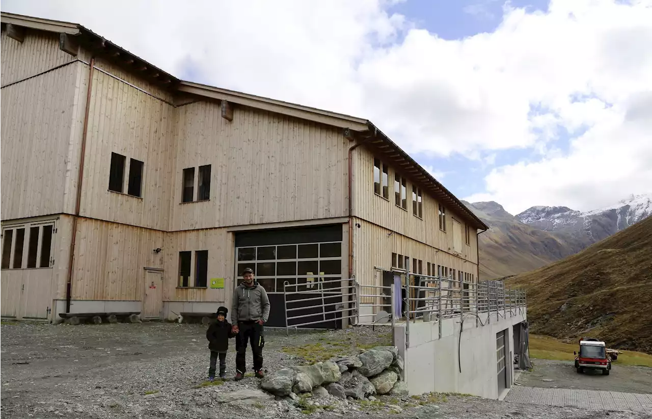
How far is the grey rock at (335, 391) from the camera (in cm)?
798.0
